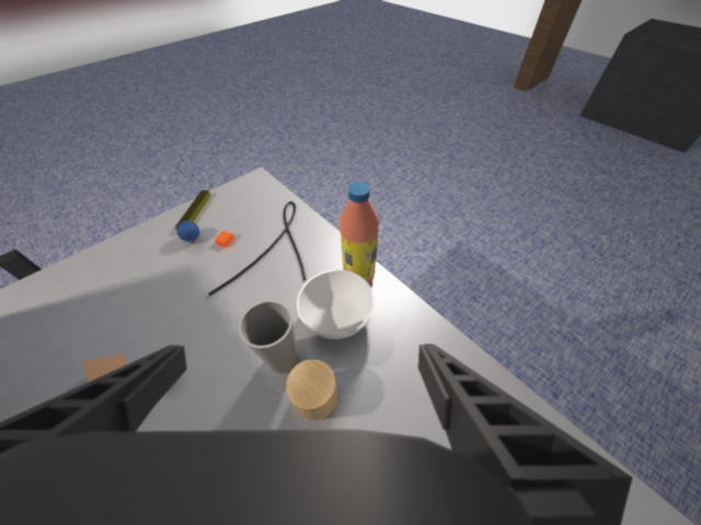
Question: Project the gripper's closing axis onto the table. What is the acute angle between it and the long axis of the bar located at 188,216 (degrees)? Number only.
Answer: 80

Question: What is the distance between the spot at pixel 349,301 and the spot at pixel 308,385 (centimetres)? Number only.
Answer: 17.2

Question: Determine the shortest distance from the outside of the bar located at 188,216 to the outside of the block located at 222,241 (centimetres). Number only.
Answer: 8.1

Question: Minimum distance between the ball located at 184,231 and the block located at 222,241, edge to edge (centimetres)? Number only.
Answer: 3.6

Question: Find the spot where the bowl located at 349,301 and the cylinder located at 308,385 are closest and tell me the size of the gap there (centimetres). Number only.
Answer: 4.0

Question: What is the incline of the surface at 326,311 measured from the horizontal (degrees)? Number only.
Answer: 2

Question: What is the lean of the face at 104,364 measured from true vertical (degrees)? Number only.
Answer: 50

